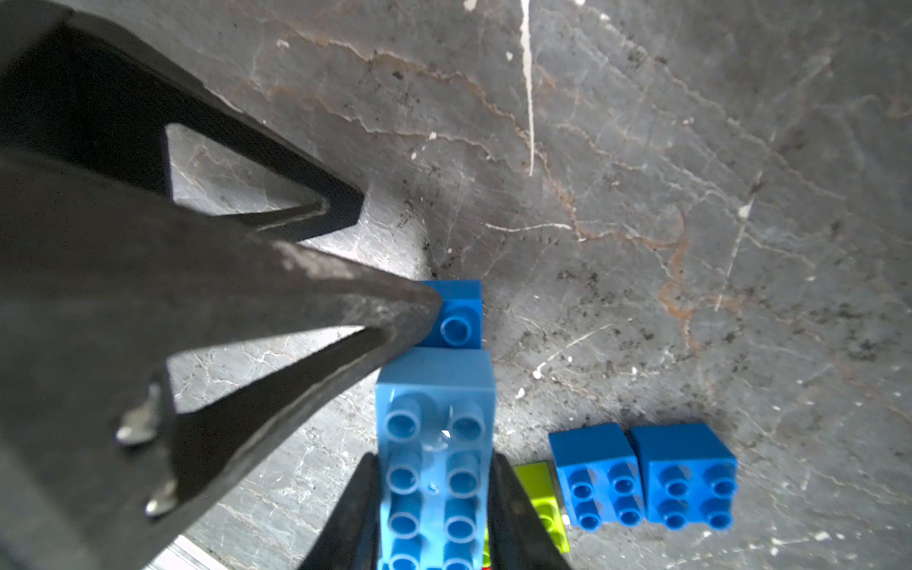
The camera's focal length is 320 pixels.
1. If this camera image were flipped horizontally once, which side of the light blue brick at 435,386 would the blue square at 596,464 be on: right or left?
Left
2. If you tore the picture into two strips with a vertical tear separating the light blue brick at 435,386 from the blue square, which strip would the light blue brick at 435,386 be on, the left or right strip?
Left
